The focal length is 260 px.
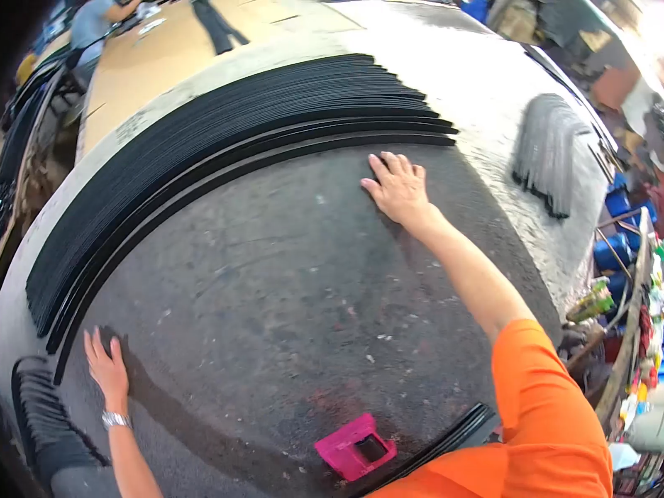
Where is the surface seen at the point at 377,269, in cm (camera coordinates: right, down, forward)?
(7.9, 3.5, 44.0)

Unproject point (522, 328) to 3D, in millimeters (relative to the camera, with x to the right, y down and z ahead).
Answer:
(221, 92, 227)

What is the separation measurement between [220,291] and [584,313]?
218.2 centimetres

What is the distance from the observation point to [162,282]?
1.323 feet

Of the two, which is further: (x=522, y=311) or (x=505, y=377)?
(x=522, y=311)

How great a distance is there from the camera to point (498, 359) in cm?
23.3

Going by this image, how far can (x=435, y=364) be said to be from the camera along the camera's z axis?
40.2 cm

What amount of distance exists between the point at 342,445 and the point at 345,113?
0.628 meters

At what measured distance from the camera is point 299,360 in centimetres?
39.5

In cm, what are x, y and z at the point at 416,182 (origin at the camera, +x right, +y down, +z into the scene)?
(15.3, -12.3, 44.2)

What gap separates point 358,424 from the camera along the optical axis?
0.354m

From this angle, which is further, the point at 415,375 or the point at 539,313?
the point at 539,313

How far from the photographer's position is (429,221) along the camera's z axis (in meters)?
0.381

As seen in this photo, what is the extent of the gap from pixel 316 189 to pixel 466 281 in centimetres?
30.6

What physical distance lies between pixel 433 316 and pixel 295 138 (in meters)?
0.431

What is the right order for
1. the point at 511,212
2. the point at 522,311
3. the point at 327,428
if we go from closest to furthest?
the point at 522,311 < the point at 327,428 < the point at 511,212

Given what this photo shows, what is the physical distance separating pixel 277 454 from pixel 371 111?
703mm

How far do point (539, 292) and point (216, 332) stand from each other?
0.697m

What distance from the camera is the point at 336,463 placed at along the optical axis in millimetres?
310

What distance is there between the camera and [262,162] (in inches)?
18.39

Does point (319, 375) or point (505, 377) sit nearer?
point (505, 377)

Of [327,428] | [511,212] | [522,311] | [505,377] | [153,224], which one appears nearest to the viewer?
[505,377]

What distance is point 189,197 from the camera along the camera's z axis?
43.8cm
